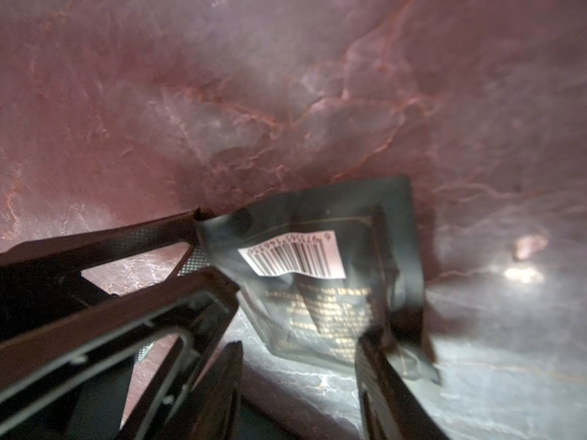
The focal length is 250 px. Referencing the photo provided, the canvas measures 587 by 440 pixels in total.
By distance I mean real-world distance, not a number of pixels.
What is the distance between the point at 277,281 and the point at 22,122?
6.83 inches

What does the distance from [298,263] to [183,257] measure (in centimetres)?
5.7

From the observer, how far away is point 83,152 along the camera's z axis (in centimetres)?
12.9

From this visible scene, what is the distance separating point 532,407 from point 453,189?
0.255ft

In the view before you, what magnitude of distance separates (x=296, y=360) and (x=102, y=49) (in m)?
0.152

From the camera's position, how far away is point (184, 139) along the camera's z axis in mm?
94

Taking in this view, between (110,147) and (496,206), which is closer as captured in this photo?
(496,206)

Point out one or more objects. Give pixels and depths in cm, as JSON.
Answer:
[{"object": "white barcode label", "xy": [296, 255], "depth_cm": 9.1}]

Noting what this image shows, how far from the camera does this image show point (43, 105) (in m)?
0.126

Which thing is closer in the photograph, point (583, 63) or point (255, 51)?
point (583, 63)

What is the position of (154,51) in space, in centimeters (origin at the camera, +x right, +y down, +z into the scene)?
(-4.6, -5.3, 8.2)

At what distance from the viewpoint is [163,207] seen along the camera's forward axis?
121mm

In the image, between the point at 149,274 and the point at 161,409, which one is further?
the point at 149,274

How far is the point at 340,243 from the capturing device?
8.1 cm

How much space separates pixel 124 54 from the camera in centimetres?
8.8

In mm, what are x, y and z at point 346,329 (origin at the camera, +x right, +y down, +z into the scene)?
(21, 41, 101)

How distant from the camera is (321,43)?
6.0 cm

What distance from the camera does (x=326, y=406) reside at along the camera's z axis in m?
0.141
